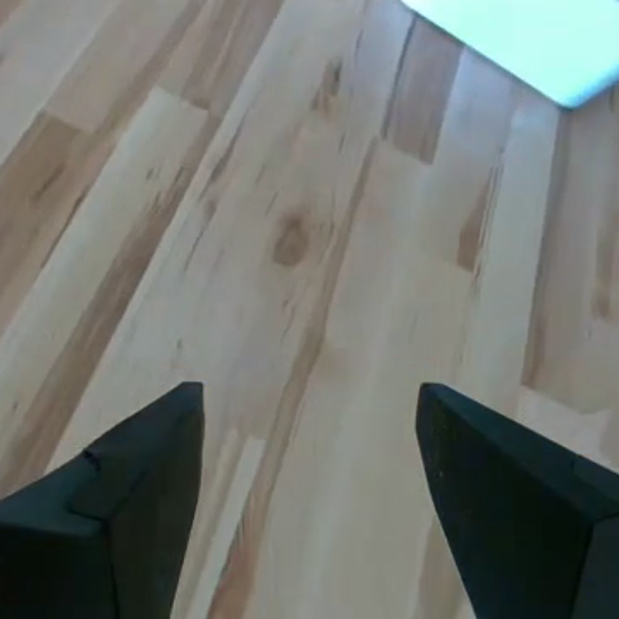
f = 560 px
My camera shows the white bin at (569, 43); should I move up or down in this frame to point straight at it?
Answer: up
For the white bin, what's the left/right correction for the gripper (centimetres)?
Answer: 19.6 right
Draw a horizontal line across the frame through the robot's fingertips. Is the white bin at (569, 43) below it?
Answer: no
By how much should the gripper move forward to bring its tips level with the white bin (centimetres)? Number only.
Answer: 32.6
